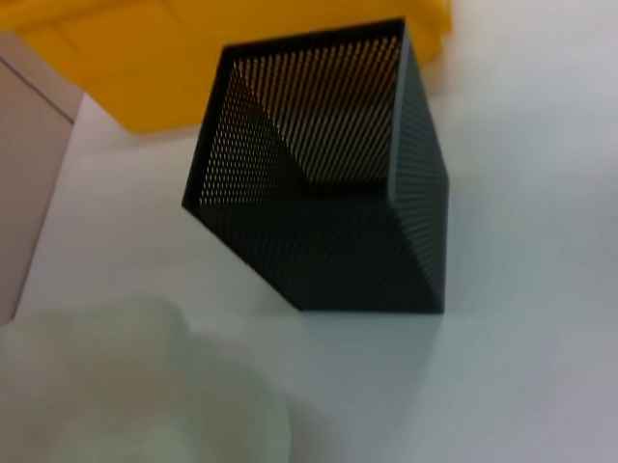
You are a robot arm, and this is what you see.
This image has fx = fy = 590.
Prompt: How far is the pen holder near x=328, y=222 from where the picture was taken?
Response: ~19.2 cm

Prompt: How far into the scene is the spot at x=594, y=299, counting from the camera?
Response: ~24.2 cm

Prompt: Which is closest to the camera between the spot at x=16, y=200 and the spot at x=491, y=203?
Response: the spot at x=491, y=203

